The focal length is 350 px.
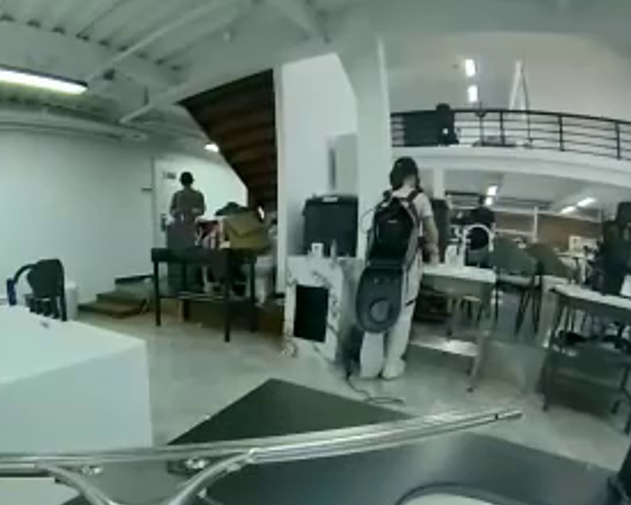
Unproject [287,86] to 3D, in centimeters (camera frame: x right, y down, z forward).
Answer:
(-17.8, -165.0, 361.1)

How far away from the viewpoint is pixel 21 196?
131.33 inches

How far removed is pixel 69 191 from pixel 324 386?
4.113 meters

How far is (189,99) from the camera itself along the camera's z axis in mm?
4309

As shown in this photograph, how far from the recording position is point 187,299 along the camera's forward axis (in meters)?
3.676

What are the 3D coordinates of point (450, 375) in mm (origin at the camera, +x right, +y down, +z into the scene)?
(1087, 868, 2753)

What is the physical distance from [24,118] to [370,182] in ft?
12.404

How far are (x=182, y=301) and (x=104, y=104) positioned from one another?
2916 millimetres

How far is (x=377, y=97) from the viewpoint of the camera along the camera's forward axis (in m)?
3.048

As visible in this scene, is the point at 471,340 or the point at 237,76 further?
the point at 237,76

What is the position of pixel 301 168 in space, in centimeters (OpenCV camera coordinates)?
(-11.6, -84.9, 379.4)

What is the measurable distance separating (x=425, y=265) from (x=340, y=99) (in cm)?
282.5

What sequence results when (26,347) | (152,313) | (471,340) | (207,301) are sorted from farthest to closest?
1. (152,313)
2. (207,301)
3. (471,340)
4. (26,347)

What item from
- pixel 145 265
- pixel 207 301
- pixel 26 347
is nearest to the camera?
pixel 26 347

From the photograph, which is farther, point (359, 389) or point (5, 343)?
point (359, 389)

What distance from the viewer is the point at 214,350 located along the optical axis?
2798mm

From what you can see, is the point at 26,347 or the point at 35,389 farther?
the point at 26,347

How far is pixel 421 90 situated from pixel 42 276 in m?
7.690

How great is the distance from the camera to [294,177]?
144.20 inches

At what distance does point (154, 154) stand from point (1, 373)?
513.2cm

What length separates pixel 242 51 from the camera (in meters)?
3.438

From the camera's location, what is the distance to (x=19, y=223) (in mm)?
3290

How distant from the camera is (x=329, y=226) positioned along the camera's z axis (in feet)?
11.098
